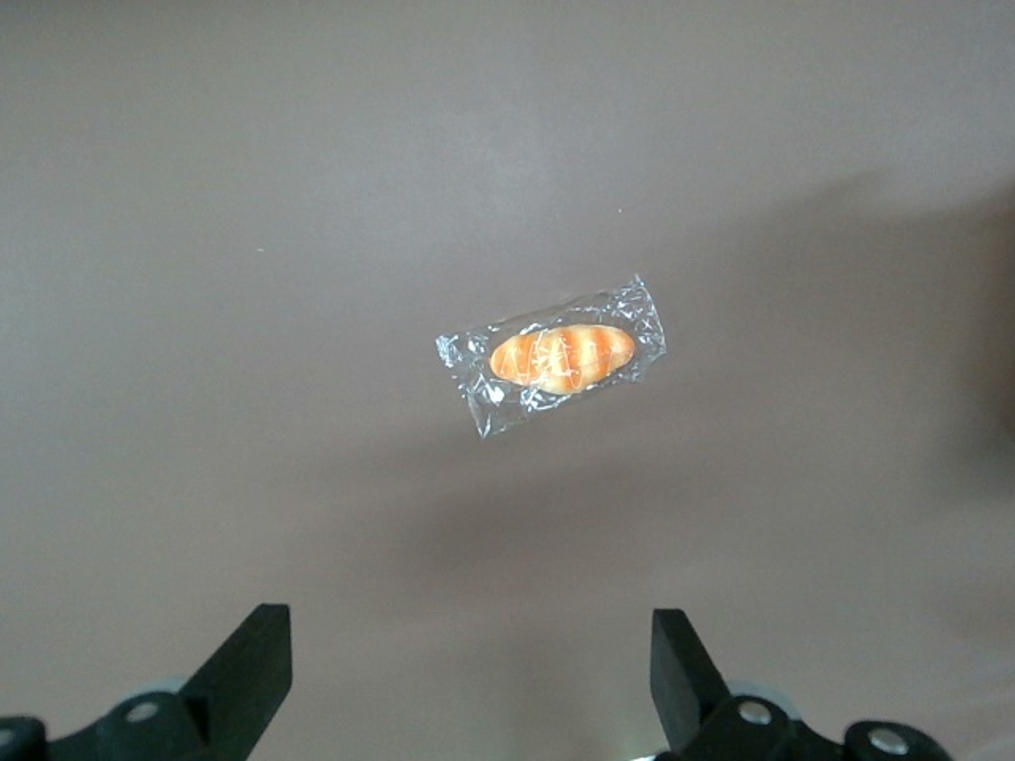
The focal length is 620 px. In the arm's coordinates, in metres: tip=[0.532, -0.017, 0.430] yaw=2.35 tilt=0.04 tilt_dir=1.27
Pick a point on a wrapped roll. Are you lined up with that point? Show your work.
Wrapped roll: at (554, 357)
Going straight down, the gripper lands at: (487, 353)
Error right in the image: about 0.061 m
Error up in the image: about -0.001 m
Image right, in the arm's axes = (cos(yaw), sin(yaw)) = (cos(2.35), sin(2.35)) = (-0.703, 0.711)
Image up, in the arm's axes = (-sin(yaw), cos(yaw)) = (-0.711, -0.703)
Move = error right * image right + error up * image up = 0.061 * (-0.703, 0.711) + (-0.001) * (-0.711, -0.703) = (-0.042, 0.044) m
Goal = tip + move = (0.532, -0.017) + (-0.042, 0.044) = (0.490, 0.027) m
Distance to move = sqrt((-0.042)^2 + 0.044^2) = 0.061 m
Lined up (within 0.02 m)? 0.061 >= 0.02, so no
